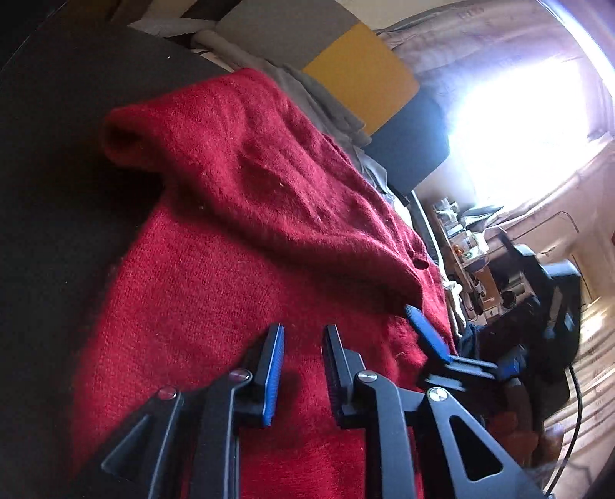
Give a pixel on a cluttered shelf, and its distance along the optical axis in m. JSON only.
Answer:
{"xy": [469, 246], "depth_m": 1.303}

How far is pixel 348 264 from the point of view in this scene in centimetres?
16.2

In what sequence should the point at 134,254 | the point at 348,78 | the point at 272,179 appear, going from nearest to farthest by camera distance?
the point at 134,254
the point at 272,179
the point at 348,78

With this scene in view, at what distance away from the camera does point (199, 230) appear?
0.389 feet

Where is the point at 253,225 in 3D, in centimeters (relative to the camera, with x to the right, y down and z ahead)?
(-2.8, -2.3, 13.1)

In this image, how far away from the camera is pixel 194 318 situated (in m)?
0.100

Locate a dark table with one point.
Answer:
(58, 153)

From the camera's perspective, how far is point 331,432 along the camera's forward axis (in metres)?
0.116

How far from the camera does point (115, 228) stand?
0.089 metres

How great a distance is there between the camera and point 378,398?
67 millimetres

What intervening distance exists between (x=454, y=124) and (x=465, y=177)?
1.810 ft

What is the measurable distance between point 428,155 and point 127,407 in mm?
1205

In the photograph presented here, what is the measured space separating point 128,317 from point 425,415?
4.87 inches

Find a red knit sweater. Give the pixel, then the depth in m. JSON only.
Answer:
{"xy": [238, 237], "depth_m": 0.131}

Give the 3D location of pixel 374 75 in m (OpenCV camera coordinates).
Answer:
(0.265, -0.706, 0.627)

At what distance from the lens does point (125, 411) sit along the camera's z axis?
0.060 m

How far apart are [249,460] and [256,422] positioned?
4.3cm

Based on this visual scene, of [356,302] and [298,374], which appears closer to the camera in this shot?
[298,374]

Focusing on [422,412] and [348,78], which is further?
[348,78]

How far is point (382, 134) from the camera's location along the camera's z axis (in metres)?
0.807
